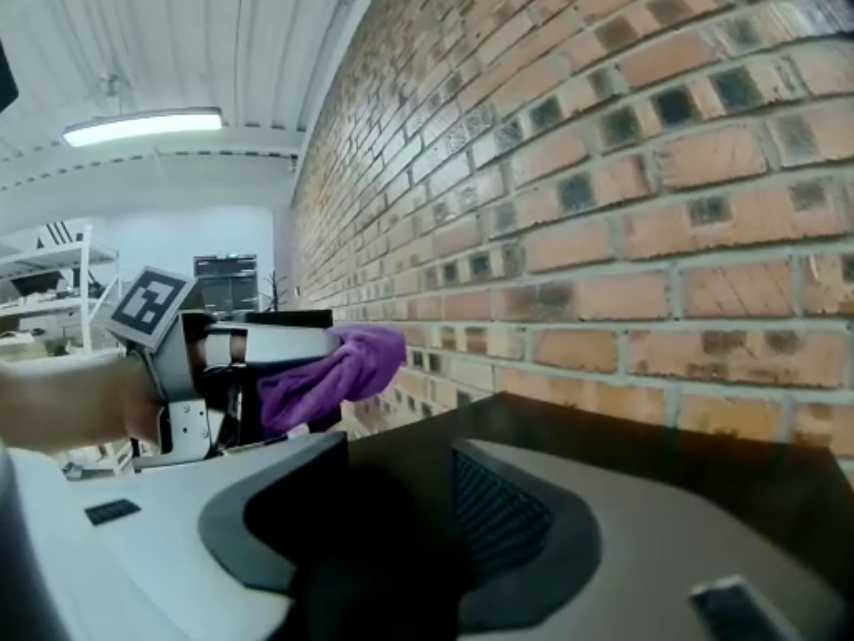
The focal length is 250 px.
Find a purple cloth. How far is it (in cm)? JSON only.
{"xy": [303, 393], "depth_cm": 18.0}
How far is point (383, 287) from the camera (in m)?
0.707
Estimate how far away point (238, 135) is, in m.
1.826
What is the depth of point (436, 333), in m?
0.511
